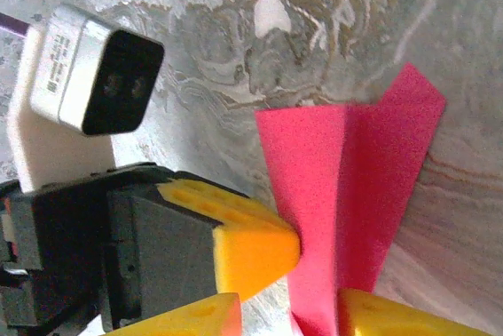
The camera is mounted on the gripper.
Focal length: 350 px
**Question:** Should you shift left or right to be lined up with the pink paper @ <343, 164>?
**Answer:** right

**Question:** by how far is the pink paper @ <343, 164> above or below the gripper axis in the wrist cam image
**Answer:** up: 2.6 centimetres

